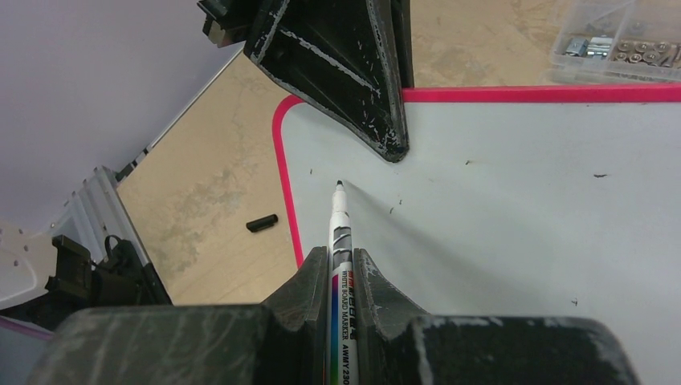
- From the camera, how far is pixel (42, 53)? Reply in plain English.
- About 49.0 cm.
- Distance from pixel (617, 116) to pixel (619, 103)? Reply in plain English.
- roughly 0.5 cm
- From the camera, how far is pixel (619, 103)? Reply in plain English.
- 12.5 cm or so.
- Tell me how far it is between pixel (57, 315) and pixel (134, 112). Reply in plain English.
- Close to 38.0 cm.
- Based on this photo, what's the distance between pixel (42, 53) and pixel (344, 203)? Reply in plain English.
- I get 57.6 cm.
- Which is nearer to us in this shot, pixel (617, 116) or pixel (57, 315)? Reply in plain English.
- Pixel (617, 116) is closest.
